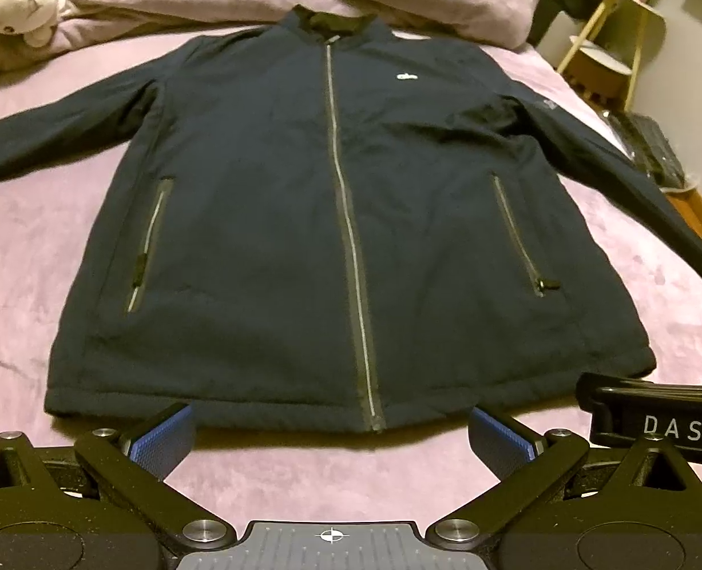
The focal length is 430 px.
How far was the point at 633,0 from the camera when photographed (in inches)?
53.31

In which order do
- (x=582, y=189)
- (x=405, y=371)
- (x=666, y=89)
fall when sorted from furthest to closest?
(x=666, y=89) > (x=582, y=189) > (x=405, y=371)

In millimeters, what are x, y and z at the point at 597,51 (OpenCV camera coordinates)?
(1329, -1259, 1765)

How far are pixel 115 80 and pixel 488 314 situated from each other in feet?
1.90

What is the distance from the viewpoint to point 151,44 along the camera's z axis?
654 millimetres

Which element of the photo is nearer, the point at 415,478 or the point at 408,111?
the point at 415,478

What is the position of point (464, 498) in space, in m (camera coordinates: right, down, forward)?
(0.088, 0.159, 0.287)

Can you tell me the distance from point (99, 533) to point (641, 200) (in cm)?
63.1

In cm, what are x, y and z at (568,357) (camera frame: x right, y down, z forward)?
(19.0, 6.0, 33.5)

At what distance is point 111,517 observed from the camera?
0.181ft

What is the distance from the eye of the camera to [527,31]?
780mm

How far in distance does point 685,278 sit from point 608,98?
6.999 ft

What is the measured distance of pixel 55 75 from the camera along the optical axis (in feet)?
1.92

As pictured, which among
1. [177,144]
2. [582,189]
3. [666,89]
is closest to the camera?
[177,144]

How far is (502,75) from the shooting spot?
0.61 meters

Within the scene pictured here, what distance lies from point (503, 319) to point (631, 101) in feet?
7.68

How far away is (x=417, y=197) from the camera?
16.66 inches

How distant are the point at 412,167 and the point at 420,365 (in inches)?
9.26

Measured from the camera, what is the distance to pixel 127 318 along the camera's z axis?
29.5cm

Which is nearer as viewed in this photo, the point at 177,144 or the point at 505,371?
the point at 505,371

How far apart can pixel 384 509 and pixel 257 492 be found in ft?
0.29

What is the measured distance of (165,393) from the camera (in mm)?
270

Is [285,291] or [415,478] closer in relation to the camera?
[415,478]
